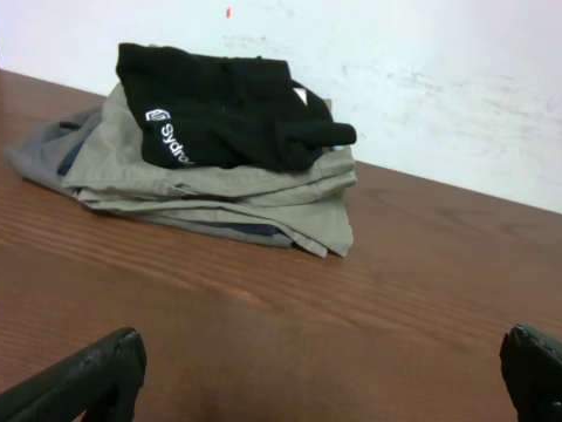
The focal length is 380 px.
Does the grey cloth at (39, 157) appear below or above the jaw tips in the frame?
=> Above
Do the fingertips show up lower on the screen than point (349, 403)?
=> No
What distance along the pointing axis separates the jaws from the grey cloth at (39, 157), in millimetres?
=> 285 millimetres
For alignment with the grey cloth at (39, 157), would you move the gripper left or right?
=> Left
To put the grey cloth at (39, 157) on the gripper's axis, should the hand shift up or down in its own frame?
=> Down
